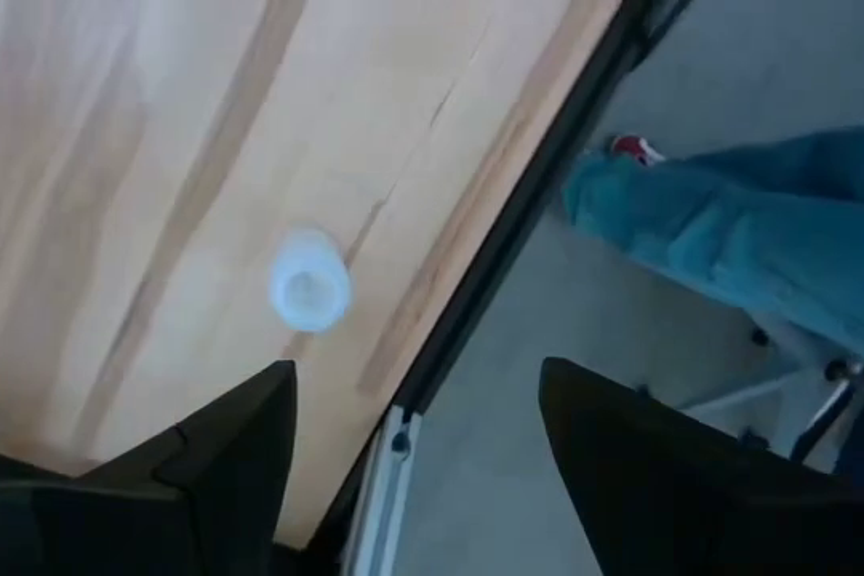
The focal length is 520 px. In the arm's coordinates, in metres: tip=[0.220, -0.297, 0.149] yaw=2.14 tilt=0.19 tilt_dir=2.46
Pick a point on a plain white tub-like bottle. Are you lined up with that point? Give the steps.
Plain white tub-like bottle: at (311, 285)
Where the gripper would land: (334, 243)
Offset right in the picture ≈ -0.012 m
Offset up in the picture ≈ -0.021 m
Picture right, in the arm's axes = (cos(yaw), sin(yaw)) = (cos(2.14), sin(2.14)) = (-0.539, 0.842)
Picture up, in the arm's axes = (-sin(yaw), cos(yaw)) = (-0.842, -0.539)
Move = offset right * picture right + offset up * picture up = -0.012 * (-0.539, 0.842) + (-0.021) * (-0.842, -0.539) = (0.024, 0.001) m
Target = tip + move = (0.220, -0.297) + (0.024, 0.001) = (0.244, -0.296) m
Distance to move = sqrt(0.024^2 + 0.001^2) = 0.024 m
Lined up (within 0.02 m)? 0.024 >= 0.02, so no
